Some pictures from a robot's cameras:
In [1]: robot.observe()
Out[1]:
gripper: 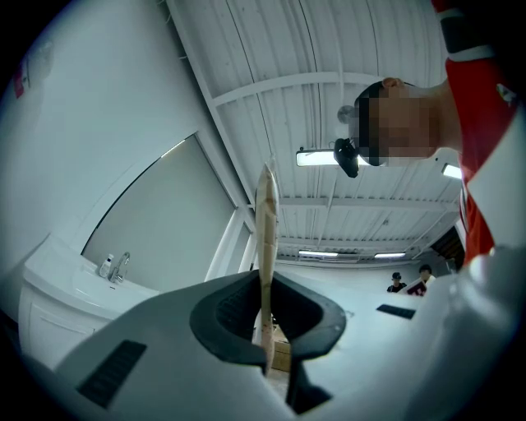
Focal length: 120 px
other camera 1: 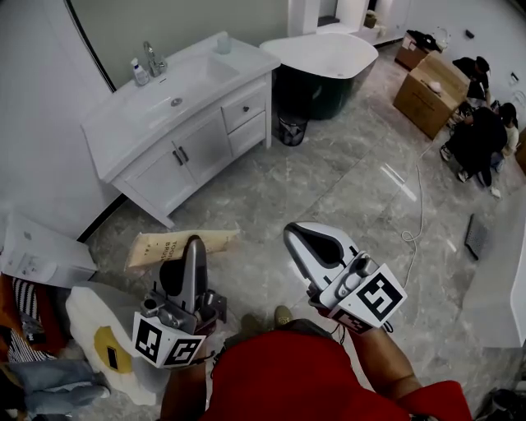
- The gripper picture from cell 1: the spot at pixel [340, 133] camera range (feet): 4.2
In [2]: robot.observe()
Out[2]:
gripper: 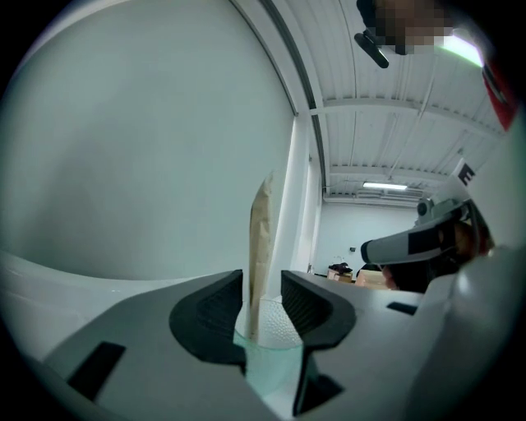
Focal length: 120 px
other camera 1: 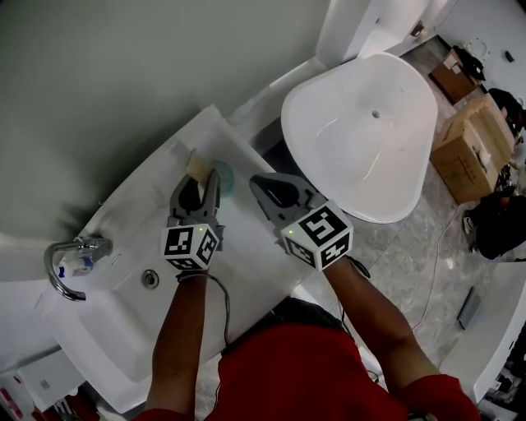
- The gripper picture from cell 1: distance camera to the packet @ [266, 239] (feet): 0.3
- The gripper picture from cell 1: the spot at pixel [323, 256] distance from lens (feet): 12.9
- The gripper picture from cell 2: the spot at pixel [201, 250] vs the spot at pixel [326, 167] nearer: spot at pixel [201, 250]
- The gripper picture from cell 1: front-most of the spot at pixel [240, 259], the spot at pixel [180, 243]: spot at pixel [180, 243]
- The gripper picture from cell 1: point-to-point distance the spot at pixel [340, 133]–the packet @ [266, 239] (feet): 6.1
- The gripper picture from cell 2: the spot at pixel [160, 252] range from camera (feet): 1.0
